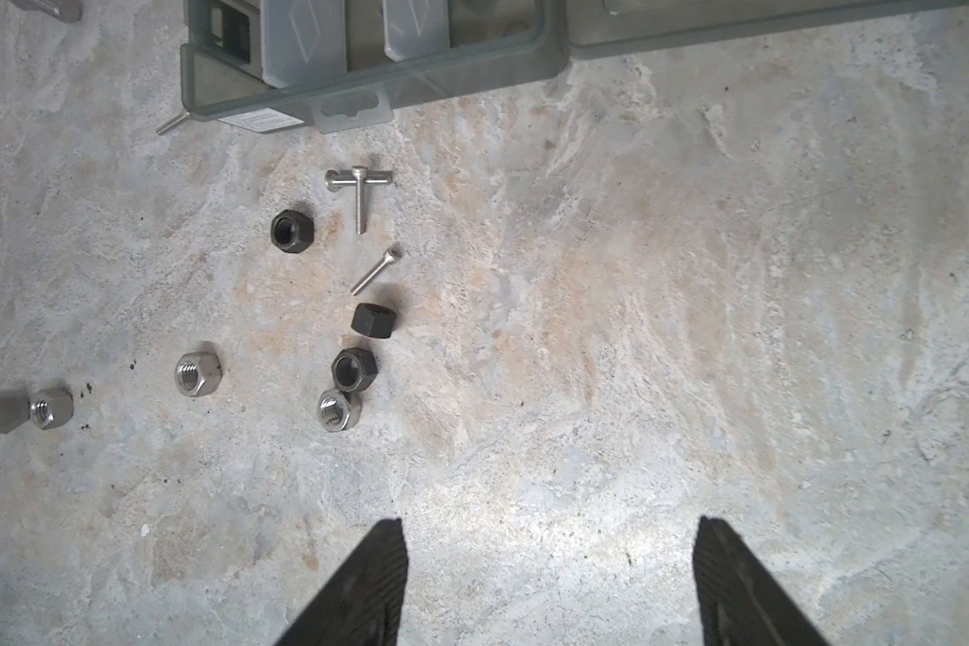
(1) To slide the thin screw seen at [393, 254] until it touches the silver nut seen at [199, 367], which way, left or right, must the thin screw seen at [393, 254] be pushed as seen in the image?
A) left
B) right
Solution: A
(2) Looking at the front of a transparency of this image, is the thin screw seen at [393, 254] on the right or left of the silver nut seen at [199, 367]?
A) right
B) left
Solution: A
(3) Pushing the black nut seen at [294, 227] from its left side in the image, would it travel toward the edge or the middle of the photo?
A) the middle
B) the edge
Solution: A
